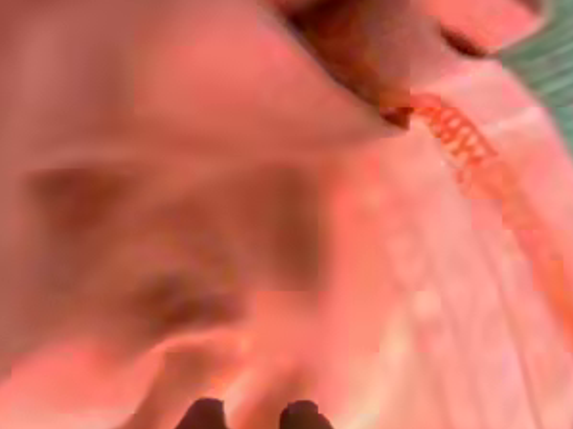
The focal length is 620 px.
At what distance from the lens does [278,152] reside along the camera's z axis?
106 mm

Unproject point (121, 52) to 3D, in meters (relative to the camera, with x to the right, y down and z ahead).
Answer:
(-0.028, -0.028, 0.104)

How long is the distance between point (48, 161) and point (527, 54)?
0.278 feet

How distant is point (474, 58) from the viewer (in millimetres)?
94

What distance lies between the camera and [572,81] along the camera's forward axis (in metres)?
0.09

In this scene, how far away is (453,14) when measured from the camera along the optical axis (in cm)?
9.2

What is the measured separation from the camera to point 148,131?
4.25 inches

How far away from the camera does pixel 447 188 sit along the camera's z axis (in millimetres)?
102

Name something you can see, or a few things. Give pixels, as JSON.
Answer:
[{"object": "T-shirt", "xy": [27, 150]}]

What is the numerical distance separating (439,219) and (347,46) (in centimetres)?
3.2

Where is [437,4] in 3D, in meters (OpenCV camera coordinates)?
(0.022, -0.031, 0.092)

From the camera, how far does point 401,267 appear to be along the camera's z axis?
10.8 centimetres

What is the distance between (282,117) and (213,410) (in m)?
0.05

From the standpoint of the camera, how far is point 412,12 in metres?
0.09
